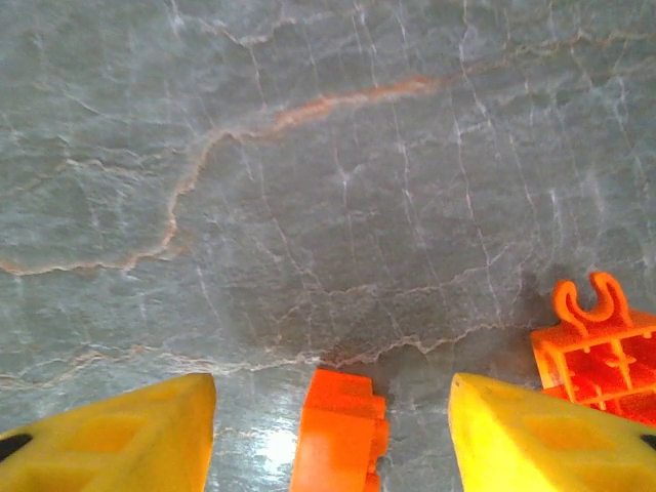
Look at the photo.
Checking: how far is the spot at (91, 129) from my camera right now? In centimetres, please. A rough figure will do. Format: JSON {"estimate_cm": 14}
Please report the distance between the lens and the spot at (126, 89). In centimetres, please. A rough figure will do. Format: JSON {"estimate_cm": 14}
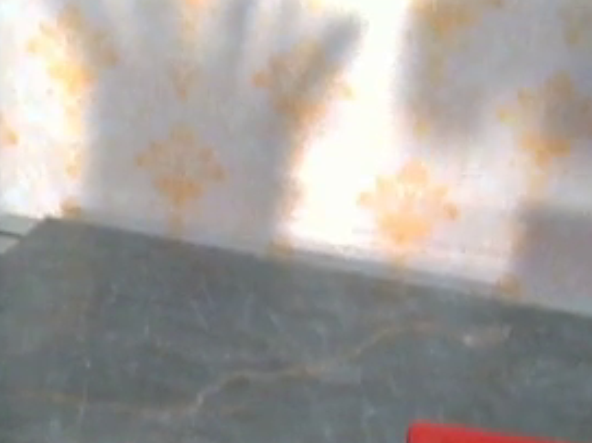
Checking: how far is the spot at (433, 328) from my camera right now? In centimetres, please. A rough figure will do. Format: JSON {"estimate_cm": 46}
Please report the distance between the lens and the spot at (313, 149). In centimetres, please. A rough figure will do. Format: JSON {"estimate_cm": 52}
